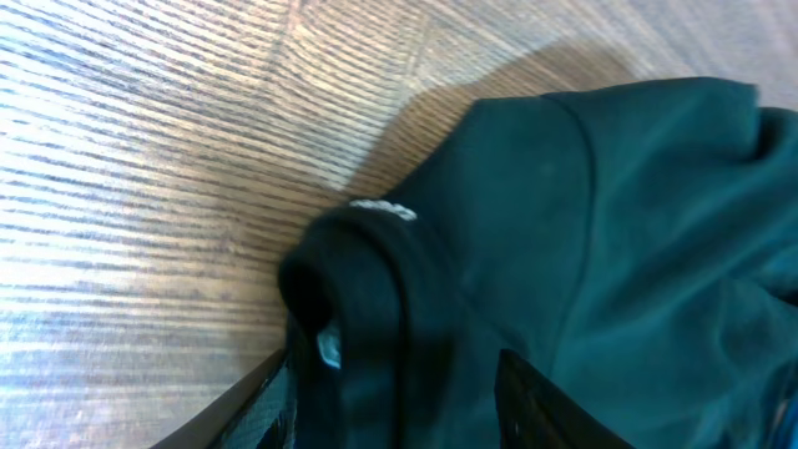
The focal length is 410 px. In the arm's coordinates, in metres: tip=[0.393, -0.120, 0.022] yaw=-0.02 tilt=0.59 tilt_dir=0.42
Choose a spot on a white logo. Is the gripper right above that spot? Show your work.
White logo: pixel (378, 205)
Where the gripper would land: (371, 345)
Error right in the image ≈ 0.009 m
Error up in the image ≈ 0.034 m
Image right, in the arm's axes = (cos(yaw), sin(yaw)) = (cos(-0.02), sin(-0.02)) = (1.000, -0.020)
Image up, in the arm's axes = (-sin(yaw), cos(yaw)) = (0.020, 1.000)
Move = error right · image right + error up · image up = 0.009 · (1.000, -0.020) + 0.034 · (0.020, 1.000) = (0.010, 0.034) m
New position = tip + move = (0.393, -0.120) + (0.010, 0.034) = (0.403, -0.086) m
Distance to move = √(0.010² + 0.034²) = 0.035 m
Lined up (within 0.02 m)? 0.035 ≥ 0.02, so no
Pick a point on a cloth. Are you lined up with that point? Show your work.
Cloth: pixel (580, 242)
Where the gripper would land: (371, 345)
Error right in the image ≈ 0.077 m
Error up in the image ≈ 0.020 m
Image right, in the arm's axes = (cos(yaw), sin(yaw)) = (cos(-0.02), sin(-0.02)) = (1.000, -0.020)
Image up, in the arm's axes = (-sin(yaw), cos(yaw)) = (0.020, 1.000)
Move = error right · image right + error up · image up = 0.077 · (1.000, -0.020) + 0.020 · (0.020, 1.000) = (0.077, 0.018) m
New position = tip + move = (0.393, -0.120) + (0.077, 0.018) = (0.470, -0.102) m
Distance to move = √(0.077² + 0.018²) = 0.079 m
Lined up (within 0.02 m)? 0.079 ≥ 0.02, so no
